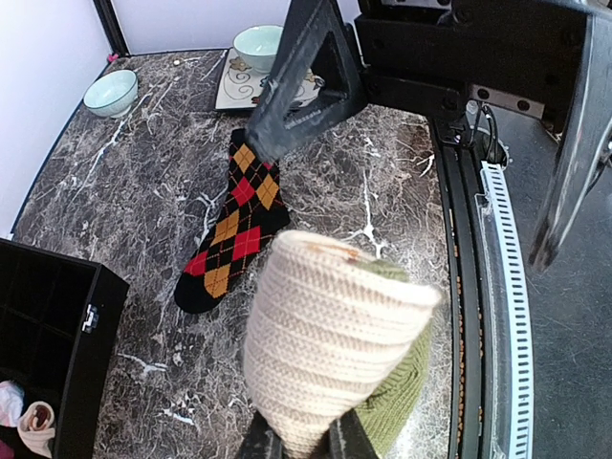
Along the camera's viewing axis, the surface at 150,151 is 19.6 in out.
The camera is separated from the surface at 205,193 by 18.0 in.
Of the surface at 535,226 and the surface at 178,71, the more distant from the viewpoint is the surface at 178,71.
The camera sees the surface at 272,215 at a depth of 17.1 in.
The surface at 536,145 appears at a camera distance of 20.2 in.
